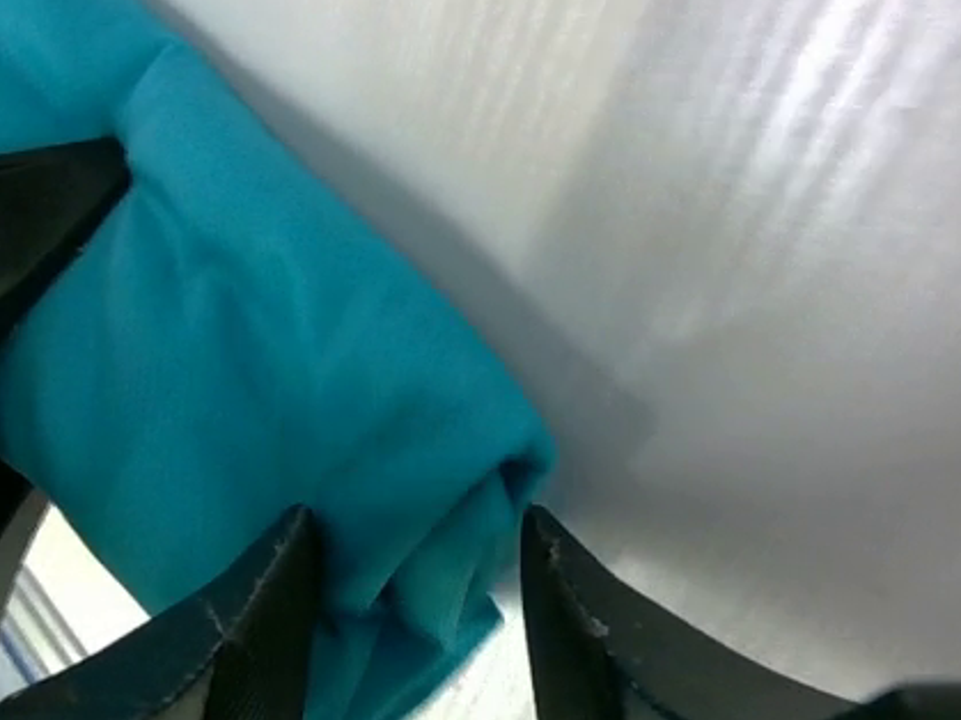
**Lateral shift needed to align the end effector with the teal cloth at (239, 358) (millimetres)? Use signs: + is right.**
-30

**What's the along-axis gap between the gripper tips and the teal cloth (millimetres)?**
25

